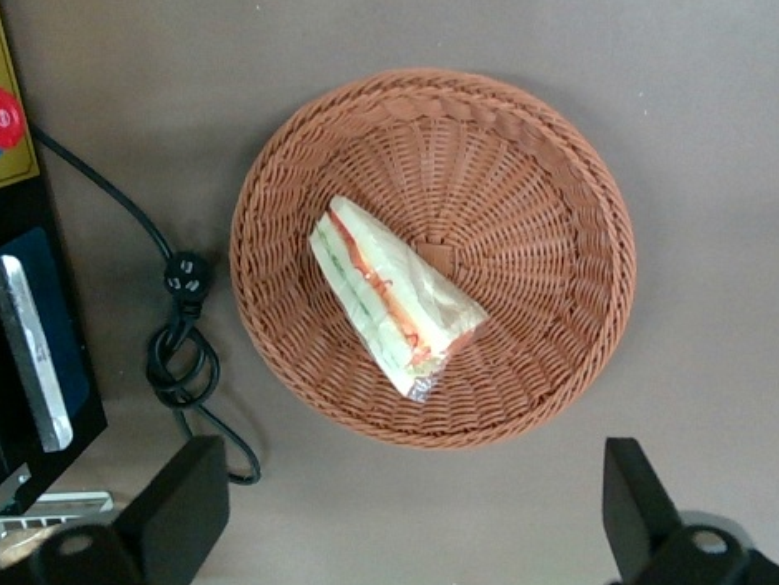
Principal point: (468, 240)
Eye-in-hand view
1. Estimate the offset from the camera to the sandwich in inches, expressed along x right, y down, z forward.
(-2.1, 1.5, 17.1)
